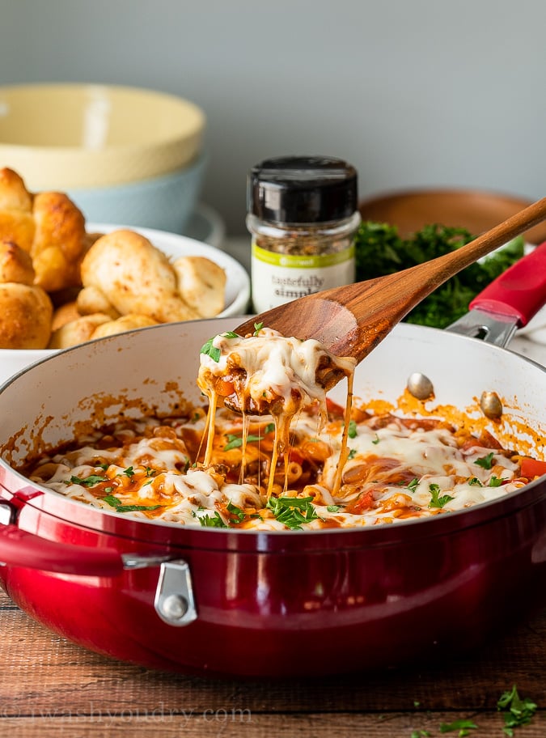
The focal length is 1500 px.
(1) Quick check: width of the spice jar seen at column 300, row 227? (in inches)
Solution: I'd say 2.4 inches.
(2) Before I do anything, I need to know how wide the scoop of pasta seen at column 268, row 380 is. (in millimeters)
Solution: It measures about 75 millimeters.
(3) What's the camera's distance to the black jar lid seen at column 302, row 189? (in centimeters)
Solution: It's about 82.5 centimeters away.
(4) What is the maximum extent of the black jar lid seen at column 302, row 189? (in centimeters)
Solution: That's around 6.1 centimeters.
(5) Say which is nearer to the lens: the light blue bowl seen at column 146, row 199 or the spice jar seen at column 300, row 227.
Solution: That's the spice jar.
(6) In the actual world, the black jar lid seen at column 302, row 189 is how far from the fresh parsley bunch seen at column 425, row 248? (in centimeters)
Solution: Roughly 16.3 centimeters.
